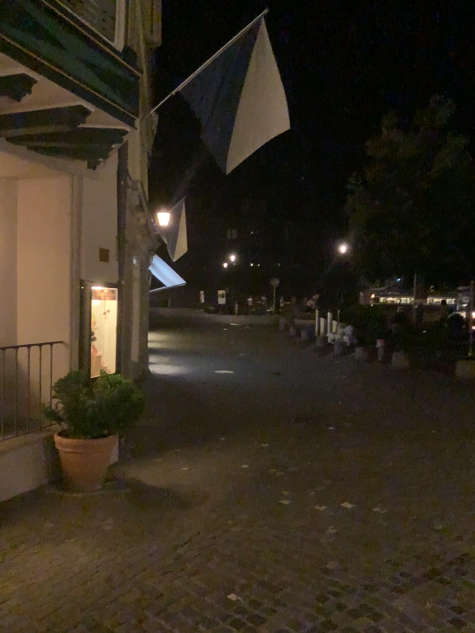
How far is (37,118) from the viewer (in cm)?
376

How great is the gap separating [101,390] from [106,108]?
2.36 meters

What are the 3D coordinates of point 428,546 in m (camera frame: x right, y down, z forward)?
(1.36, 1.68, 3.73)

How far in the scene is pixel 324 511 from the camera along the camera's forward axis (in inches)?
169

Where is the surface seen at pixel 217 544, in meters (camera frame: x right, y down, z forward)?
(-0.13, 1.63, 3.65)

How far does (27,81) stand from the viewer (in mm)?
3365

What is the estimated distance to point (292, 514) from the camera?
4230mm

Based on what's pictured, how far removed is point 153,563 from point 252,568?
628 mm

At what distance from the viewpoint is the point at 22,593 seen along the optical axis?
116 inches

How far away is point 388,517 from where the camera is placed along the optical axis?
13.8 feet

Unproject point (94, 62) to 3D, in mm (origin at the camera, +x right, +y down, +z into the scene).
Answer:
(-1010, -1757, 3729)

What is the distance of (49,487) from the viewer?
467 centimetres

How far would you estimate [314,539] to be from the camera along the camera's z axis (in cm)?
378

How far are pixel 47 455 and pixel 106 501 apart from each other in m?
0.84

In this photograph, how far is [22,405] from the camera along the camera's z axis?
15.6 feet
